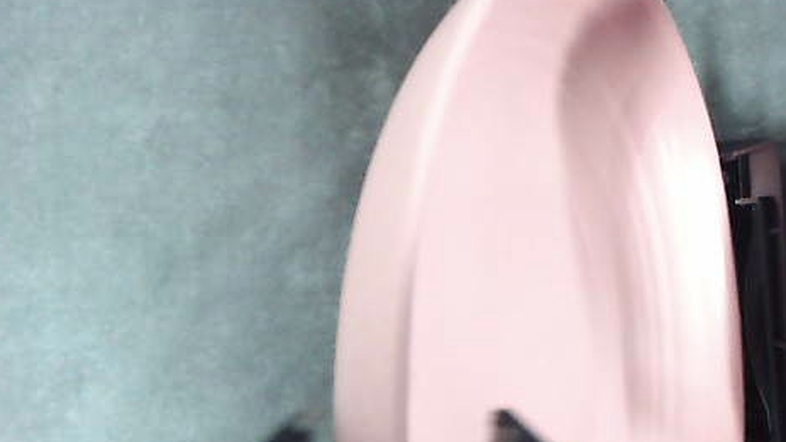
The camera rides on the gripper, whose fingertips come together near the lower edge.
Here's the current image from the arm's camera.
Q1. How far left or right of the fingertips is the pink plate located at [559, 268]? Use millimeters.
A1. 43 millimeters right

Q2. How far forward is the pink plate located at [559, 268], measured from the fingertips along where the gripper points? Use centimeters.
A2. approx. 9.5 centimeters

